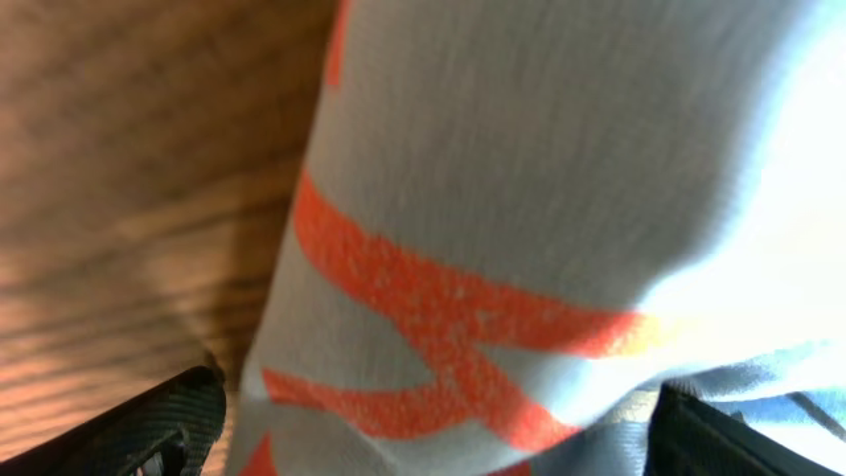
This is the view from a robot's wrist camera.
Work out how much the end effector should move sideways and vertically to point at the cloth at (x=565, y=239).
Right 0.8 inches, up 1.8 inches.
